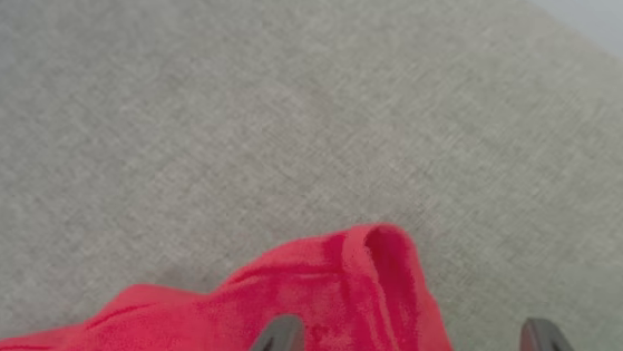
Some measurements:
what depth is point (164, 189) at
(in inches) ~7.2 in.
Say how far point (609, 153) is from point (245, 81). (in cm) ~13.0 cm.
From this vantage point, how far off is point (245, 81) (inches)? ~8.1 in.
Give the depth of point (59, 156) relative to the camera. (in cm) ~19.2 cm.
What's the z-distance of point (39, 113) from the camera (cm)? ~20.1 cm.
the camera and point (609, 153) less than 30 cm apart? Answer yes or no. Yes.
